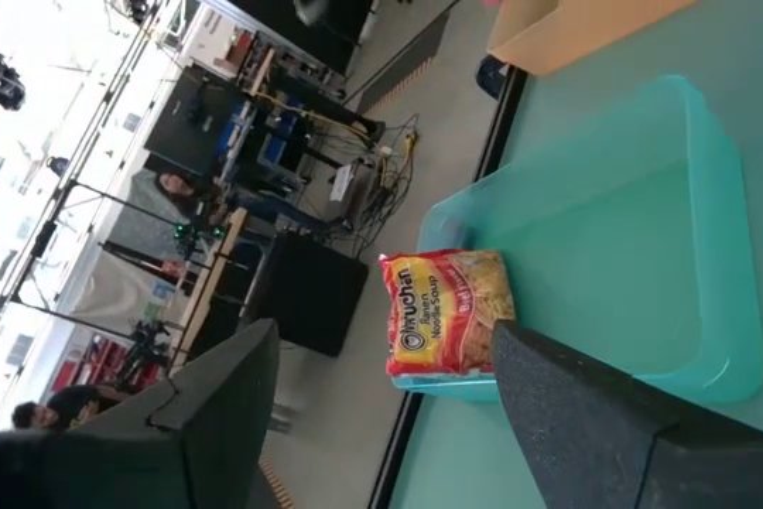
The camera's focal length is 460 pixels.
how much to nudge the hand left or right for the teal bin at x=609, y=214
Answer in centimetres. 19.5cm right.
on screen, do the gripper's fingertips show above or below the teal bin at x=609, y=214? Below.
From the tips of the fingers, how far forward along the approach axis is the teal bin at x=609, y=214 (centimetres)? 24.8cm.
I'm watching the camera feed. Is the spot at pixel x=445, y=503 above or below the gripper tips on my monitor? Below.
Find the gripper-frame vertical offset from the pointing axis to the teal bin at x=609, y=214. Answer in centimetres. 3.2cm down.
